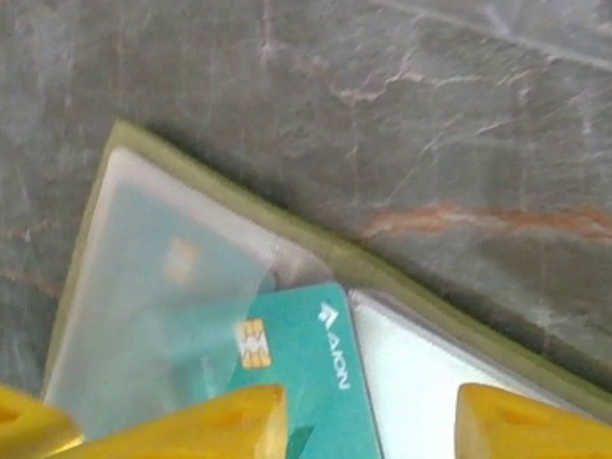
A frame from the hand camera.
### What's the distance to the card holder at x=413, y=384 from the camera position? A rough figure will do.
~13 cm

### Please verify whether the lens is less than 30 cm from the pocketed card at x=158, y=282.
yes

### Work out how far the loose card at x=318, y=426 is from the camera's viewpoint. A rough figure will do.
~14 cm

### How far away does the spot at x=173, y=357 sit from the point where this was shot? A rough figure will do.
~16 cm

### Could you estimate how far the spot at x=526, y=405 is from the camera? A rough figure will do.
~8 cm

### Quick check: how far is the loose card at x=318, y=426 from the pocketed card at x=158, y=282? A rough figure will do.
~6 cm

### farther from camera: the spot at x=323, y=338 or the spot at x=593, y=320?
the spot at x=323, y=338

